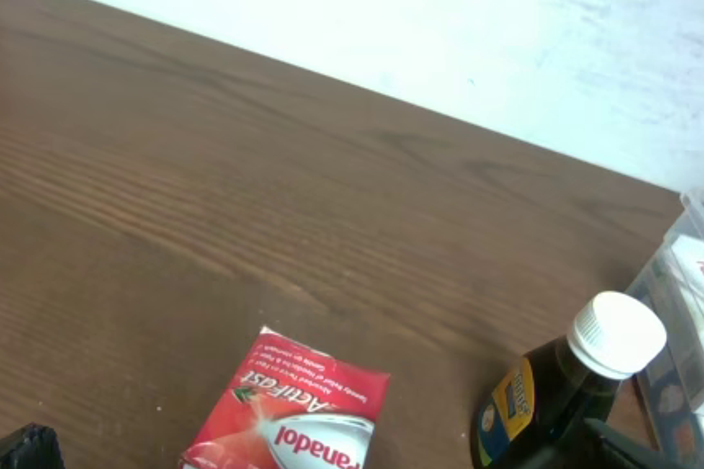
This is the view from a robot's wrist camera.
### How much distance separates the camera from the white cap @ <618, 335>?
0.202 m

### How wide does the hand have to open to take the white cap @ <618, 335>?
0.031 m

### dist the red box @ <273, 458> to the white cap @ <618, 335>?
0.144 m

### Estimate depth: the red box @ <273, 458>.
0.217 m

